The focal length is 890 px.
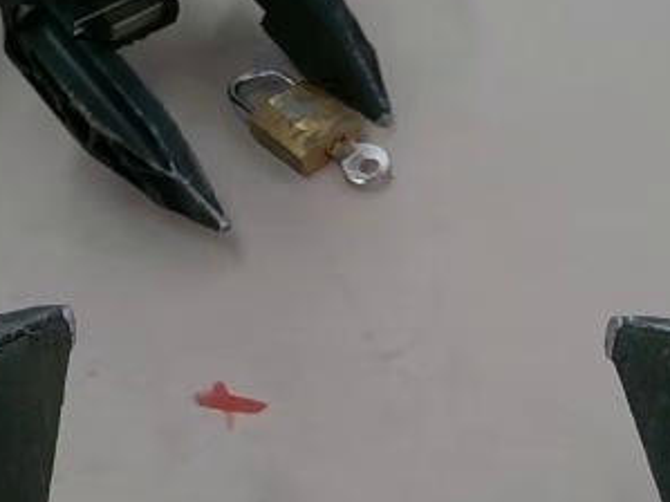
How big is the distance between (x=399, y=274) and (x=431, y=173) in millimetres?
38

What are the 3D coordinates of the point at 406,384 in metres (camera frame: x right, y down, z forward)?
(0.016, 0.031, 0.206)

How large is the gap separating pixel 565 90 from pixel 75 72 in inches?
5.70

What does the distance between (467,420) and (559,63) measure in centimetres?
13.5

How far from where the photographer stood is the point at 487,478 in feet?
0.618

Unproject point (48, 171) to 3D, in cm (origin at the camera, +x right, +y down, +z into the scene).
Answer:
(-8.5, -2.3, 25.7)

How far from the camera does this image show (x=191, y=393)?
0.207 m

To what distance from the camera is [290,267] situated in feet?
0.757

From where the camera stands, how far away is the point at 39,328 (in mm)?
90

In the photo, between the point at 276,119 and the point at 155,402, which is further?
the point at 276,119

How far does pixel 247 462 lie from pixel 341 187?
8.8 cm

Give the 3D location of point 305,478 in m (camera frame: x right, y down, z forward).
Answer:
(-0.007, 0.050, 0.191)

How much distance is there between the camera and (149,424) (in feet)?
0.661

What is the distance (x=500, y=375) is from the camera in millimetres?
206

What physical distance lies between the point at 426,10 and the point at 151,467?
185mm

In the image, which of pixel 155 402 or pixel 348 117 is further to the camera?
pixel 348 117

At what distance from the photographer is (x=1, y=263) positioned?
234 mm

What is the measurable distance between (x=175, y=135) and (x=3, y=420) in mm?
161

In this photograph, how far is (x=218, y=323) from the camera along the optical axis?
22.0cm

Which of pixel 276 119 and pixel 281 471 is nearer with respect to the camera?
pixel 281 471

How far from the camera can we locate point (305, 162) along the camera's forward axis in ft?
0.814
